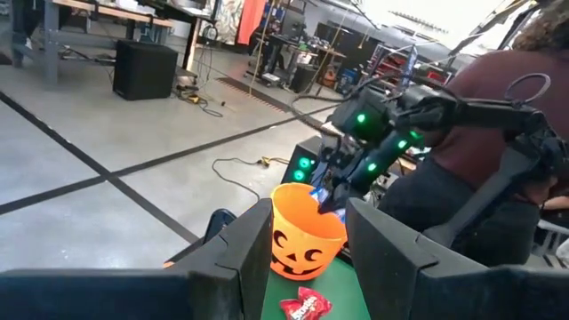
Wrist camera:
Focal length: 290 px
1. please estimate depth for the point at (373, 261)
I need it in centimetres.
8.1 centimetres, roughly.
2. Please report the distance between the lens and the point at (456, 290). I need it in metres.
0.048 metres or so.
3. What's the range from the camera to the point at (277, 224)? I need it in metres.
Roughly 0.510 metres.
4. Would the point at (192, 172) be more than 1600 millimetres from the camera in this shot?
yes
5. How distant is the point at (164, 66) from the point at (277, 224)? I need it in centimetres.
It's about 333.4 centimetres.
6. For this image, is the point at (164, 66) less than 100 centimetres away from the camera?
no
